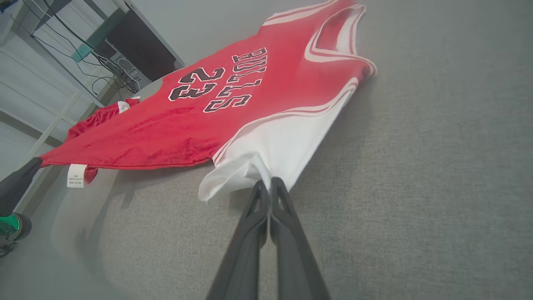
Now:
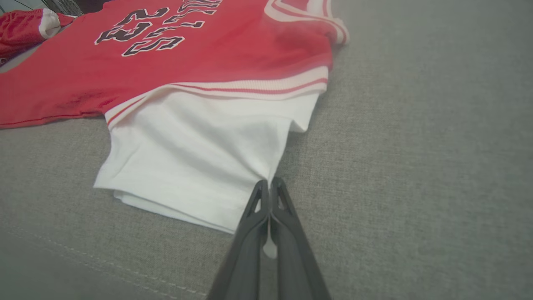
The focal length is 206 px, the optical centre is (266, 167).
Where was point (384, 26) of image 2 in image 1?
[413, 115]
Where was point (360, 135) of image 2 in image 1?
[396, 251]
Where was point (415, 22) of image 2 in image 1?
[446, 103]
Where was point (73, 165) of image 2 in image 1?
[183, 262]
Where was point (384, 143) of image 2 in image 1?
[418, 260]
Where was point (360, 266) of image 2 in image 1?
out of view
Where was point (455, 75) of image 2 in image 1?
[488, 178]
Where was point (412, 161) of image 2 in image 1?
[443, 278]
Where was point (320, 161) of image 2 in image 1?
[364, 275]
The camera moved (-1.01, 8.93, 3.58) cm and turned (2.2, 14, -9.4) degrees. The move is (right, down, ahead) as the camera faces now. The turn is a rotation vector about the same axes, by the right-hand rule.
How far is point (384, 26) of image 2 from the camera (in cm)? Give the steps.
In image 1: (413, 115)
Lens distortion: small
With the camera's turn undone = (413, 115) rotated by (-2.2, -14, 9.4) degrees = (351, 147)
Parallax in y = 147 - 26 = 121 px
Pixels from centre = 147 - 167 = -20 px
Depth = (focal length * move down - pixels from centre * move ahead) / parallax = (206 * 8.93 - (-20) * 3.58) / 121 = (1839.58 - (-71.6)) / 121 = 1911.18 / 121 = 15.8 cm
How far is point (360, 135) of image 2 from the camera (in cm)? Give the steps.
In image 1: (396, 251)
Lens distortion: small
With the camera's turn undone = (396, 251) rotated by (-2.2, -14, 9.4) degrees = (322, 266)
Parallax in y = 266 - 135 = 131 px
Pixels from centre = 266 - 167 = 99 px
Depth = (focal length * move down - pixels from centre * move ahead) / parallax = (206 * 8.93 - 99 * 3.58) / 131 = (1839.58 - 354.42) / 131 = 1485.16 / 131 = 11.3 cm
